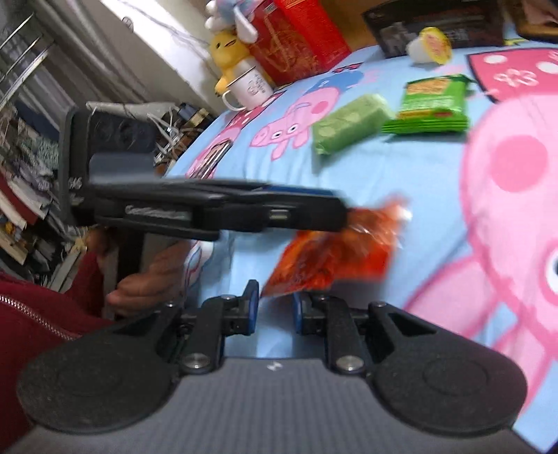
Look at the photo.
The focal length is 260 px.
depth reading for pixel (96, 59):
910 mm.
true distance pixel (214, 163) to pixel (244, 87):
224 mm.
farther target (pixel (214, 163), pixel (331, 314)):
Pixel (214, 163).
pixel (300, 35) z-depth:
399 mm.
